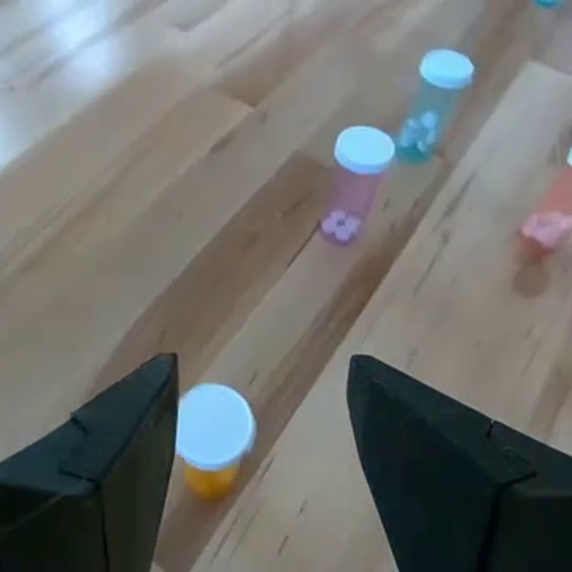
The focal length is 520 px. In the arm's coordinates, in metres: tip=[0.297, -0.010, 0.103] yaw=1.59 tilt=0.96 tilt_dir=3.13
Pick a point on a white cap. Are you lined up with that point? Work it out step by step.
White cap: pixel (213, 418)
Spot straight below the gripper: (241, 509)
Gap right in the picture ≈ -0.012 m
Gap up in the picture ≈ 0.014 m
Picture right, in the arm's axes = (cos(yaw), sin(yaw)) = (cos(1.59), sin(1.59)) = (-0.019, 1.000)
Picture up, in the arm's axes = (-sin(yaw), cos(yaw)) = (-1.000, -0.019)
Move = gap right * picture right + gap up * picture up = -0.012 * (-0.019, 1.000) + 0.014 * (-1.000, -0.019) = (-0.014, -0.012) m
New position = tip + move = (0.297, -0.010) + (-0.014, -0.012) = (0.283, -0.022) m
Length of the move = sqrt((-0.014)^2 + (-0.012)^2) = 0.018 m
Lined up (within 0.02 m)? 0.018 < 0.02, so yes
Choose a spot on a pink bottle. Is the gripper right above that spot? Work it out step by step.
Pink bottle: pixel (366, 148)
Spot straight below the gripper: (241, 509)
Gap right in the picture ≈ 0.056 m
Gap up in the picture ≈ 0.139 m
Picture right, in the arm's axes = (cos(yaw), sin(yaw)) = (cos(1.59), sin(1.59)) = (-0.019, 1.000)
Picture up, in the arm's axes = (-sin(yaw), cos(yaw)) = (-1.000, -0.019)
Move = gap right * picture right + gap up * picture up = 0.056 * (-0.019, 1.000) + 0.139 * (-1.000, -0.019) = (-0.140, 0.053) m
New position = tip + move = (0.297, -0.010) + (-0.140, 0.053) = (0.157, 0.043) m
Length of the move = sqrt((-0.140)^2 + 0.053^2) = 0.150 m
Lined up (within 0.02 m)? 0.150 >= 0.02, so no
